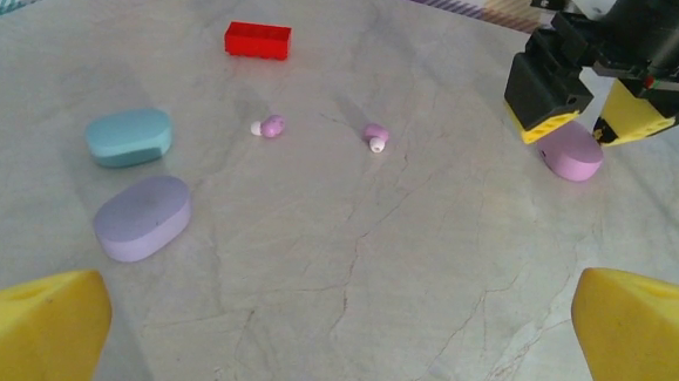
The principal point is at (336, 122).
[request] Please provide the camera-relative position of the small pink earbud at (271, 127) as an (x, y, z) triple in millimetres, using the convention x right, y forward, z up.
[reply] -53, 371, -4
